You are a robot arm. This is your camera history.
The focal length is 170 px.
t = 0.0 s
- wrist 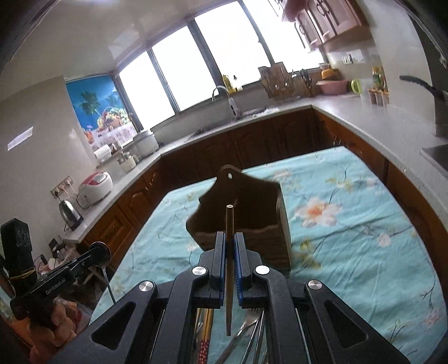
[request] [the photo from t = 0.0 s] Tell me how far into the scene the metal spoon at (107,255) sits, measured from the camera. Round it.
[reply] roughly 19 cm
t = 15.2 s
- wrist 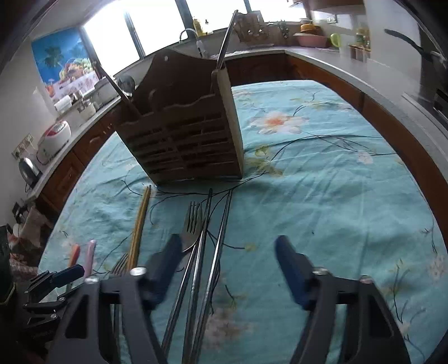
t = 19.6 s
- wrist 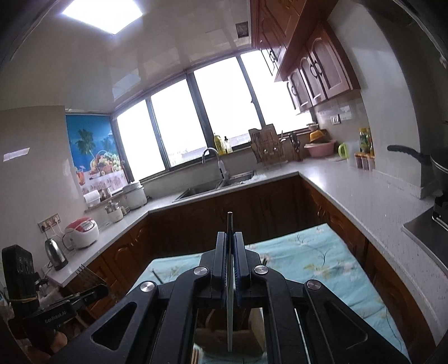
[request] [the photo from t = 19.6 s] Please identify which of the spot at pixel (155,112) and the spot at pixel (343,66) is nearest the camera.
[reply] the spot at pixel (343,66)
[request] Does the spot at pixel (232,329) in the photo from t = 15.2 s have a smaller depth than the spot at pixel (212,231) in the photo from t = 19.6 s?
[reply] yes
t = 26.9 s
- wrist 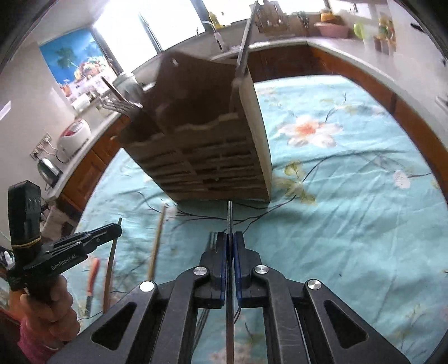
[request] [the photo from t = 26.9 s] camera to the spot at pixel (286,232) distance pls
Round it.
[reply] roughly 17 cm
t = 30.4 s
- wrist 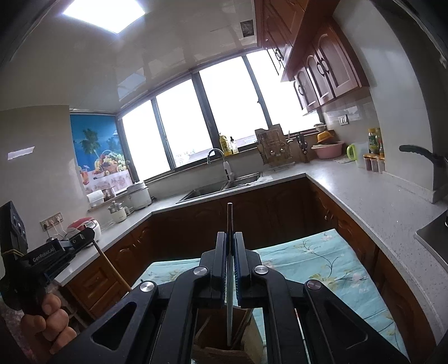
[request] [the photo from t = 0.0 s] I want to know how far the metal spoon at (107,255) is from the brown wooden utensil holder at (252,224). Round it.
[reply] roughly 24 cm
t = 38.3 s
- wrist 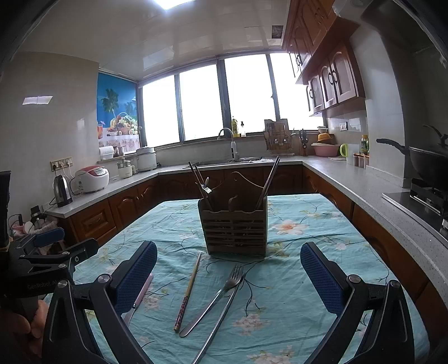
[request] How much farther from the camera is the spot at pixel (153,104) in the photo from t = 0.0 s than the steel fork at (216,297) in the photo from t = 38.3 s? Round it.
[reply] 175 cm
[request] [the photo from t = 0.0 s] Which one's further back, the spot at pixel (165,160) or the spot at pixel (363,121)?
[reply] the spot at pixel (165,160)
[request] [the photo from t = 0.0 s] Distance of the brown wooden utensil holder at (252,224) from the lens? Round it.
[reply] roughly 29 cm
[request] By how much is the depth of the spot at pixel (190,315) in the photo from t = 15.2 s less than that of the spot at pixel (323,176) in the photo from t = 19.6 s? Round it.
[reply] 86 cm
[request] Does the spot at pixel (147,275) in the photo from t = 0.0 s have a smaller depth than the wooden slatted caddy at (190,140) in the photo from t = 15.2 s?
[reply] no
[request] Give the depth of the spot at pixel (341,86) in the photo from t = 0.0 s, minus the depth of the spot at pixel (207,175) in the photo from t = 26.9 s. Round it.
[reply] 96 cm
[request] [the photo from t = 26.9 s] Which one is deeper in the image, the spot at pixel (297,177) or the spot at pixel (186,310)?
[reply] the spot at pixel (297,177)
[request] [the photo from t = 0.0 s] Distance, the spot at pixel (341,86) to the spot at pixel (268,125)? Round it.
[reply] roughly 92 cm
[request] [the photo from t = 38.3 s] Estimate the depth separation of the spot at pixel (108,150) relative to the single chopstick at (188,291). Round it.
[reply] roughly 130 cm
